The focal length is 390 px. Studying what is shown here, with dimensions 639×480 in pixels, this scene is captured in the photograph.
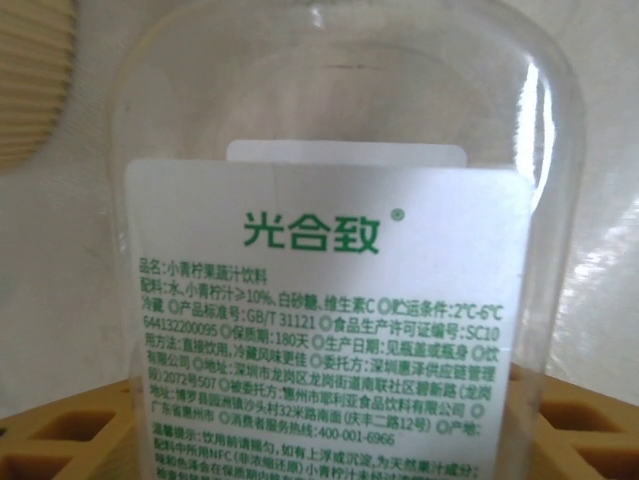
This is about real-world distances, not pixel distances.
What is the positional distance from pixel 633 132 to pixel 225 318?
11.6 cm

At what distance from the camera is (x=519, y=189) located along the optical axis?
0.050m

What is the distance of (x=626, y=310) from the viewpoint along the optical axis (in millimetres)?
113

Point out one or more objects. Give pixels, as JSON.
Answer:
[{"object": "clear white-labelled bottle", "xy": [339, 200]}]

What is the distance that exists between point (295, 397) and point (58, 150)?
0.440ft

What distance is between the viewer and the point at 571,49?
0.333 feet

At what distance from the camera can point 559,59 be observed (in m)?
0.103

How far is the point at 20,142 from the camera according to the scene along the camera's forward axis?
128 millimetres

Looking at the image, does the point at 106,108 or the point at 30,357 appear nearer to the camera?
the point at 106,108

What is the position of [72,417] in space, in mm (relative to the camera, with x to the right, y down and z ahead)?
(-42, 31, 67)

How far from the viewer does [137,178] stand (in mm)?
56

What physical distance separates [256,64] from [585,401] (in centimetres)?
11.6

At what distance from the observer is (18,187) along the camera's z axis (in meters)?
0.147

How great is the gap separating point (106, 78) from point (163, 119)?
24 millimetres

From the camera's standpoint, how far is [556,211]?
0.111 metres

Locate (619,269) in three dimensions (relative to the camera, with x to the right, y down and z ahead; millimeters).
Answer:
(88, 9, 111)

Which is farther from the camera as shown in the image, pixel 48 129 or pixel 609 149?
pixel 48 129

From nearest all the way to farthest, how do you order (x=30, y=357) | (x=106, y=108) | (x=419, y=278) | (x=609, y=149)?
(x=419, y=278) < (x=609, y=149) < (x=106, y=108) < (x=30, y=357)
